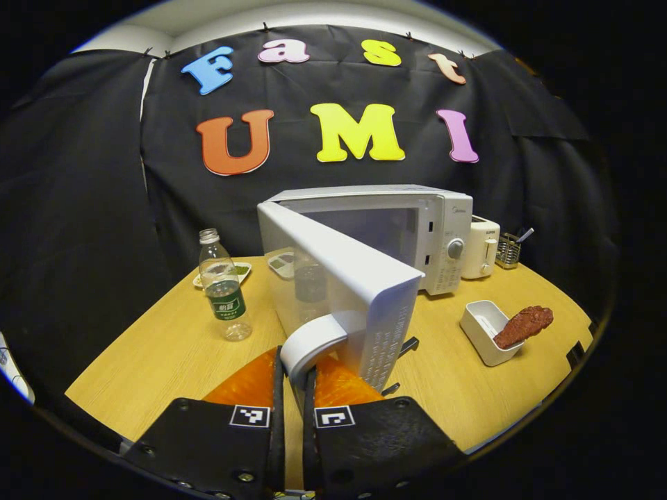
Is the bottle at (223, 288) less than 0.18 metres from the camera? No
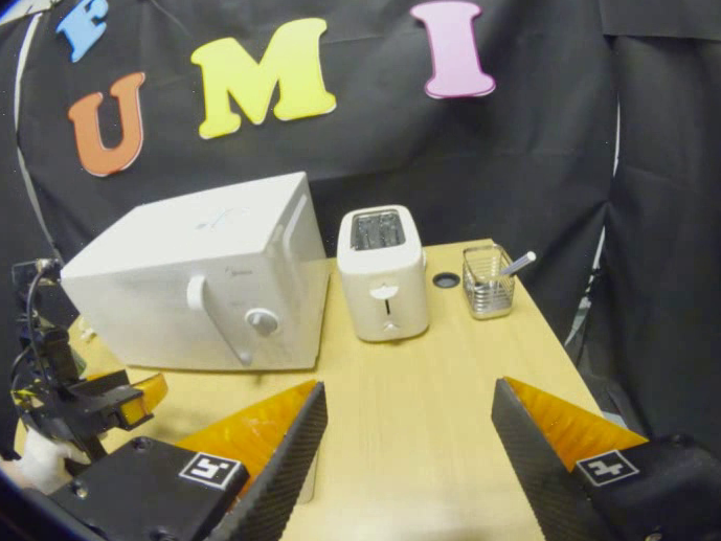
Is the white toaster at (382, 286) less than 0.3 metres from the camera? No
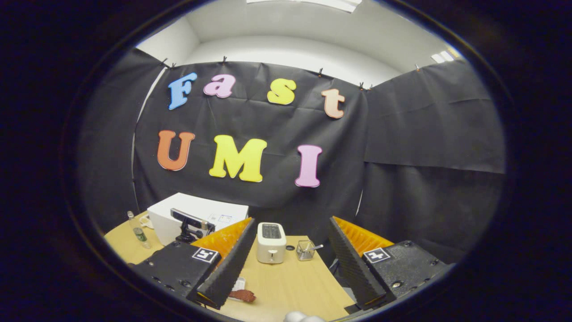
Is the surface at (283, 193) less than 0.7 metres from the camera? No
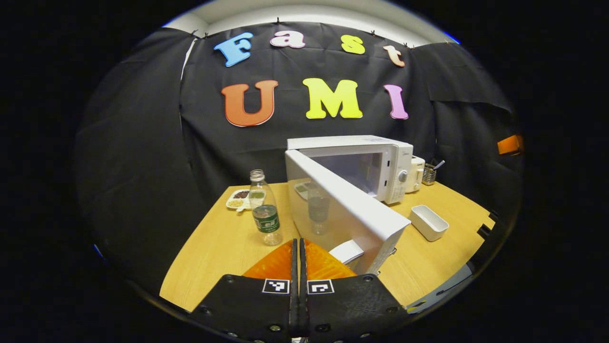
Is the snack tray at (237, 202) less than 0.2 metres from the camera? No
